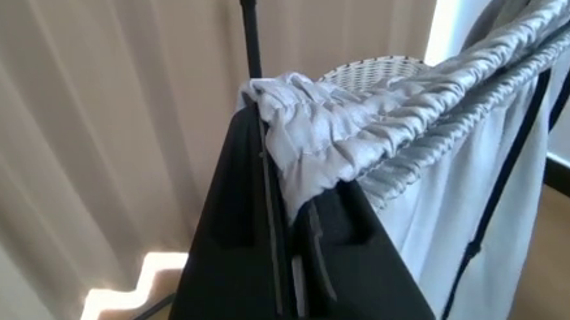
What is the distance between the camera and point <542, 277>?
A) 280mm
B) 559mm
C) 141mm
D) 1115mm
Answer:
D
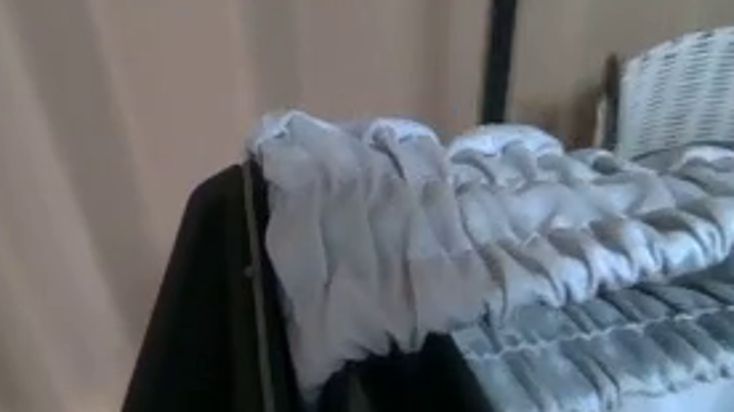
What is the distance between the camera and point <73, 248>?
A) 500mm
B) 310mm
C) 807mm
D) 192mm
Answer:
C
